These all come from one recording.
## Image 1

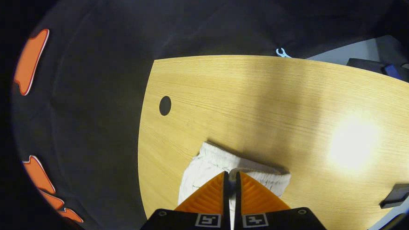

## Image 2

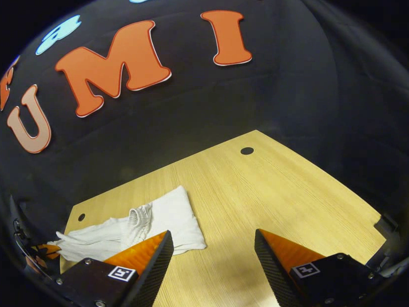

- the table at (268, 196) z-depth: 0.420 m
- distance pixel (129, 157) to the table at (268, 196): 0.568 m
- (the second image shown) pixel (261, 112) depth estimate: 0.706 m
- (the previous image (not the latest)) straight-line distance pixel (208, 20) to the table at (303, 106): 0.414 m
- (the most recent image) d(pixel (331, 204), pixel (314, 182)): 0.104 m
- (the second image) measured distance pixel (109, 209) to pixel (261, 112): 0.862 m
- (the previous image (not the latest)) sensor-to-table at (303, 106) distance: 0.178 m
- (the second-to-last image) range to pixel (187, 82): 0.329 m
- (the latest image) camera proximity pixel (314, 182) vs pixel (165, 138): pixel (314, 182)
